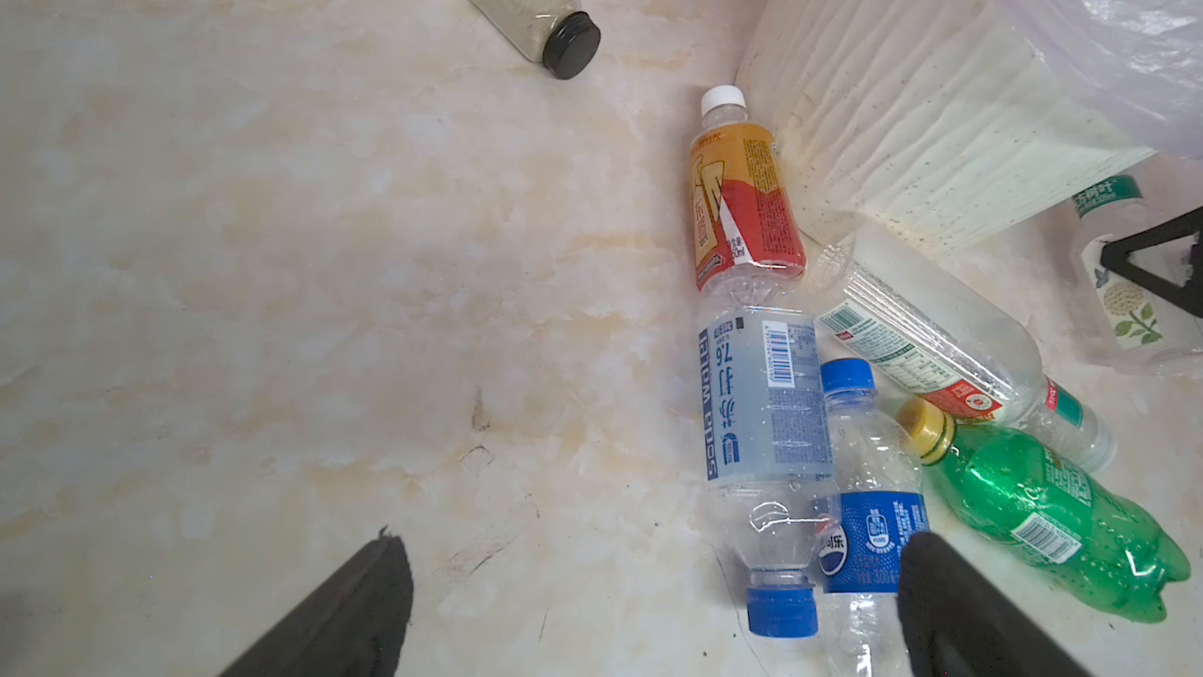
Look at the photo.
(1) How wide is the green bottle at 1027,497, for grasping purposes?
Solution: 2.1 inches
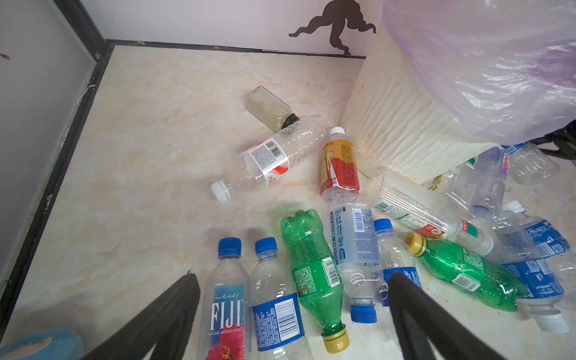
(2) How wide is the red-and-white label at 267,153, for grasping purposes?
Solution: 1.8 inches
